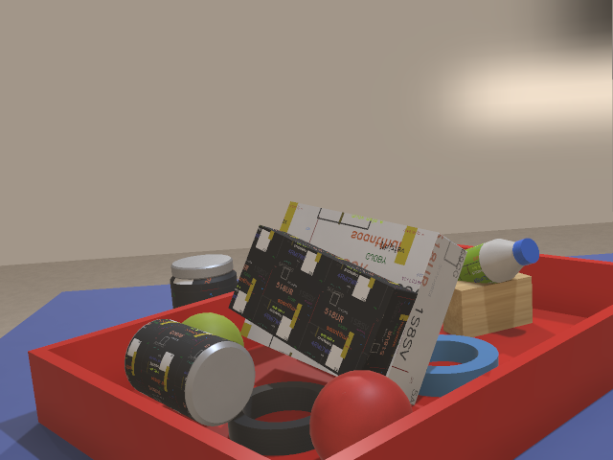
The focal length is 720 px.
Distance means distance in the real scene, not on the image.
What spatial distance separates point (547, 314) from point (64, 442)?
0.599 meters

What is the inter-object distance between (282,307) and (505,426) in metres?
0.222

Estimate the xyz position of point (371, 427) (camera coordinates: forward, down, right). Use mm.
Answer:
(526, 145, 47)

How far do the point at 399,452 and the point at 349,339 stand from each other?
145 millimetres

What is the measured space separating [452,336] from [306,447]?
10.05 inches

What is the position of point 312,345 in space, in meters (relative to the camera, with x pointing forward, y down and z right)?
(0.636, 0.102, 0.005)

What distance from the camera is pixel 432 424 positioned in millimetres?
503

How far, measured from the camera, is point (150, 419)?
1.775 ft

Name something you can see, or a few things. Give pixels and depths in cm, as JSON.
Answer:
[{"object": "bottle", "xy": [498, 260], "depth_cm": 84.4}, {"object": "can", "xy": [191, 371], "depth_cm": 59.7}, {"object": "block", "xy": [489, 307], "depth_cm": 86.8}]

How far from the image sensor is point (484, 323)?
86.8 cm

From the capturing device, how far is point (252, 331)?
77.7 centimetres

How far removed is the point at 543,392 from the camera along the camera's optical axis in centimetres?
60.7

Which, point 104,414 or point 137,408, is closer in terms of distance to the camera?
point 137,408

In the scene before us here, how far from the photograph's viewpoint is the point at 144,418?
549mm

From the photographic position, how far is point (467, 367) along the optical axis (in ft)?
2.327

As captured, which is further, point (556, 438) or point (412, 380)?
point (412, 380)

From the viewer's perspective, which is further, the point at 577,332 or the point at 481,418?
the point at 577,332

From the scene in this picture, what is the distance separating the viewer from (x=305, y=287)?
25.77 inches
